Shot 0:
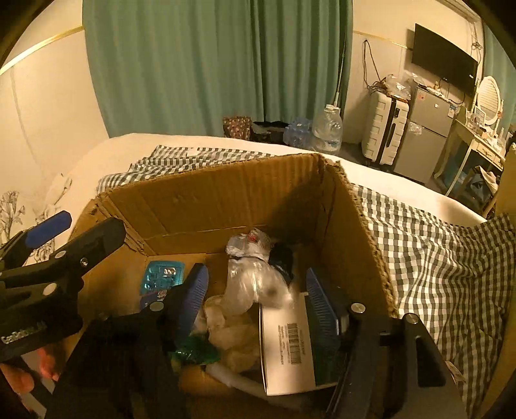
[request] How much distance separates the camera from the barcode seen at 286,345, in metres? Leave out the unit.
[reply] 0.135
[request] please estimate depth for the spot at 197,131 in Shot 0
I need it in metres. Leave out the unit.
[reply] 1.209
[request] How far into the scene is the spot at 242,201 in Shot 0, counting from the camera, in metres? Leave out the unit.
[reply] 0.216
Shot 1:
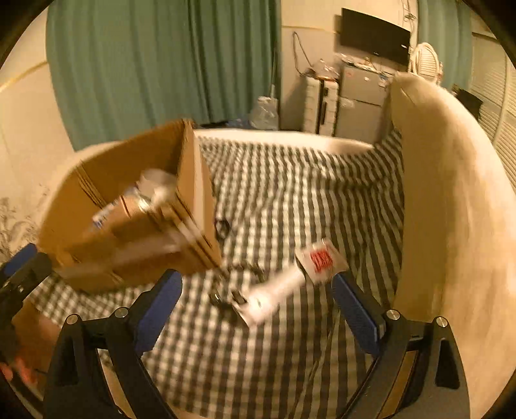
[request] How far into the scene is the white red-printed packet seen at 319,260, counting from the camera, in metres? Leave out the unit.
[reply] 0.278
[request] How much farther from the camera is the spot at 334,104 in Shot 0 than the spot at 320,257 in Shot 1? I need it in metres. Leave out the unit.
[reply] 1.277
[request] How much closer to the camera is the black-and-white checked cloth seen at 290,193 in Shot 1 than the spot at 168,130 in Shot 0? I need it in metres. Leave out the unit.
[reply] 0.614
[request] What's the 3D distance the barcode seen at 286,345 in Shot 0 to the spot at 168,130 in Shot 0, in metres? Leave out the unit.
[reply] 1.160
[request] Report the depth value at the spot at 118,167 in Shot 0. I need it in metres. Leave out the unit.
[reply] 0.461
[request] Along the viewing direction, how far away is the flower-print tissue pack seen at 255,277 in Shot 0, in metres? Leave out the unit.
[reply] 0.156
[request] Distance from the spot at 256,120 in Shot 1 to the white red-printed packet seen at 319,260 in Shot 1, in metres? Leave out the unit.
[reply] 1.477
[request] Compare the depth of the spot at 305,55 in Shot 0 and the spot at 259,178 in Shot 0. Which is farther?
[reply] spot at 305,55 in Shot 0
